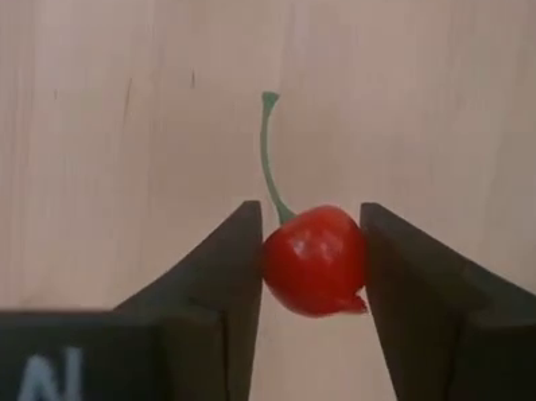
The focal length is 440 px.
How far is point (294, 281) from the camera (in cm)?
9.6
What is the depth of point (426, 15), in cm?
17.5
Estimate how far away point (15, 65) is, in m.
0.169
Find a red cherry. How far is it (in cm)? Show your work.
Location: (315, 253)
Edges: (313, 209), (315, 315)
Size in the image = sqrt((315 - 313)^2 + (315 - 209)^2) = 106 px
True size ≈ 2.4 cm
Depth = focal length * true size / size in the image = 440 * 2.4 / 106 = 10.0 cm
